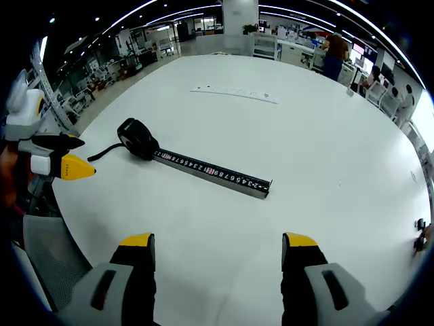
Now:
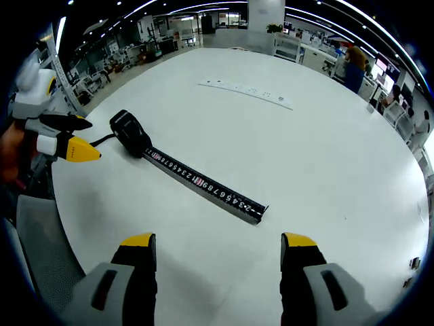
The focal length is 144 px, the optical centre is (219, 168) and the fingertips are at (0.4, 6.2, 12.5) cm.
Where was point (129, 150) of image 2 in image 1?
[139, 155]
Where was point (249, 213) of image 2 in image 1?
[258, 189]
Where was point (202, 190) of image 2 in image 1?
[214, 177]
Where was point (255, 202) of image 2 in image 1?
[260, 179]
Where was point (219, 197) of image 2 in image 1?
[230, 180]
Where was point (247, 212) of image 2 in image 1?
[255, 188]
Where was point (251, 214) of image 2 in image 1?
[259, 189]
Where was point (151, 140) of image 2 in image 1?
[158, 143]
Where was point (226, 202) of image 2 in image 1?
[236, 183]
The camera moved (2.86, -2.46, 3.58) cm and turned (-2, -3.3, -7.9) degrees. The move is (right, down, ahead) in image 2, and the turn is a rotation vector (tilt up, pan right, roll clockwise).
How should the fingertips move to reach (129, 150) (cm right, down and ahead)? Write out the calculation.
In image 1: (139, 155)
Lens distortion: too large to triangulate
Depth by eye ~ 24.5 cm
Right of the camera ~ -17.8 cm
Down from the camera ~ -3.5 cm
Offset = (right, down, depth) - fingertips = (-17.8, -3.5, 24.5) - (0.4, 6.2, 12.5) = (-18.2, -9.7, 12.0) cm
Between the fingers? no
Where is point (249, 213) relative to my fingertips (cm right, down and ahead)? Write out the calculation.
In image 1: (258, 189)
Lens distortion: small
Without the rotation = (258, 189) rotated by (2, 3.3, 7.9) degrees = (264, 190)
Parallax in y = 190 - 213 = -23 px
Pixels from centre = 190 - 168 = 22 px
Depth = (focal length * move down - pixels from centre * move ahead) / parallax = (144 * (-2.46) - 22 * 3.58) / (-23) = (-354.24 - 78.76) / (-23) = -433 / (-23) = 18.8 cm
Right of the camera ~ 4.2 cm
Down from the camera ~ 6.2 cm
Offset = (right, down, depth) - fingertips = (4.2, 6.2, 18.8) - (0.4, 6.2, 12.5) = (3.8, 0.0, 6.3) cm
Between the fingers? no
